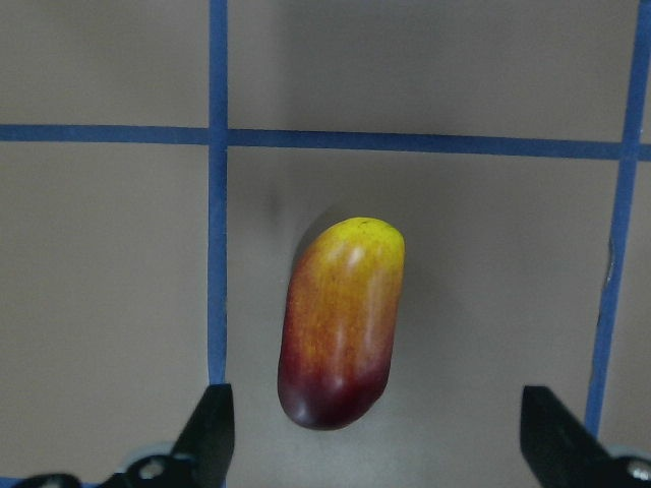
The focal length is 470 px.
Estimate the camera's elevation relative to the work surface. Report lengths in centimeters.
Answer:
27.9
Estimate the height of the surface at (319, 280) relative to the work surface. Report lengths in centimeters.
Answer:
3.8
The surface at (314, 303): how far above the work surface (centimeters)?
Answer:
3.9
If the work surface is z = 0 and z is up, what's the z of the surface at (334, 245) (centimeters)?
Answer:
3.2
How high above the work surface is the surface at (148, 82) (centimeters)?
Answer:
0.0
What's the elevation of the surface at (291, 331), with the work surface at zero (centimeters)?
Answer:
3.4
